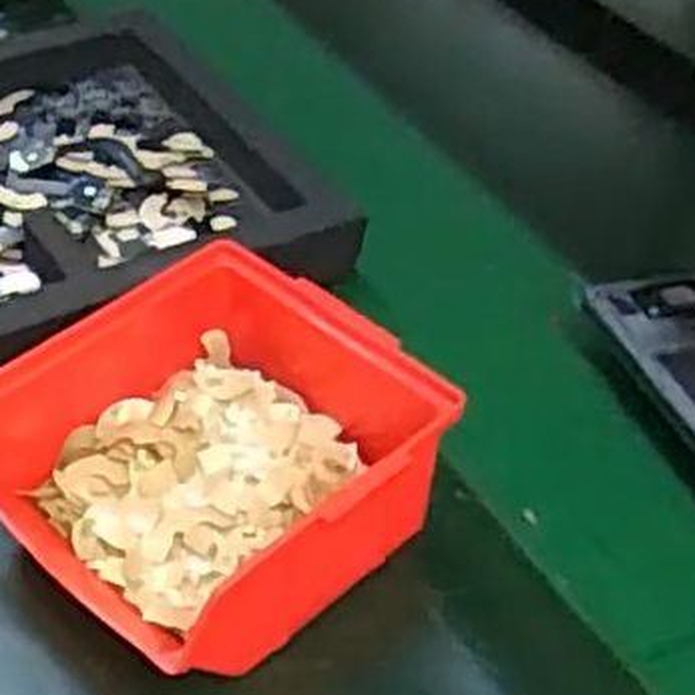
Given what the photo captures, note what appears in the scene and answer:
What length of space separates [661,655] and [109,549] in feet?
0.647

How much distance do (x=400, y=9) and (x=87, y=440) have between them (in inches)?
20.08

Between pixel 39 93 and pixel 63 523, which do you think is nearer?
pixel 63 523

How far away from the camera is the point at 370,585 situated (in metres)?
0.418

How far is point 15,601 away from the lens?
0.399 meters

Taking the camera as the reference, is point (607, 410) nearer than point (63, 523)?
No

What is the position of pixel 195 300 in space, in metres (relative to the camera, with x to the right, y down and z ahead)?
(-0.058, -0.018, 0.447)

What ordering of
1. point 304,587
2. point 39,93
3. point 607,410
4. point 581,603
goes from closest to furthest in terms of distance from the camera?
1. point 304,587
2. point 581,603
3. point 607,410
4. point 39,93

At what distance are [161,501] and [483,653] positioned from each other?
12.2 cm

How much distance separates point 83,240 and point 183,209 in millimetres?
51

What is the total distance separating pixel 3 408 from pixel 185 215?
0.561 feet

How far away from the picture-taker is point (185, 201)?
551 millimetres

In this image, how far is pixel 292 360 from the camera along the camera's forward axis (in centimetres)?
45.8

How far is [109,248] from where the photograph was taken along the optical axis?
53.0 cm

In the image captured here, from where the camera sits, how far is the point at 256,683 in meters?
0.383

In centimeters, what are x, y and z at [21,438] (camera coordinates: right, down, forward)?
(-12.0, 3.3, 42.4)

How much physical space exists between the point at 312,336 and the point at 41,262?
0.142m

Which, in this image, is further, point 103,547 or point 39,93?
point 39,93

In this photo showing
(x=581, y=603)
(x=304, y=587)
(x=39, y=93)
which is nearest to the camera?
(x=304, y=587)

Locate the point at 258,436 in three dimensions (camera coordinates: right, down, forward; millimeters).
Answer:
(-33, 33, 432)

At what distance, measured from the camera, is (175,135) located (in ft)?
1.940

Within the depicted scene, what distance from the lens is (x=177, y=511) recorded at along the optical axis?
407mm

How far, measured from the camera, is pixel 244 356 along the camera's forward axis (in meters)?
0.473
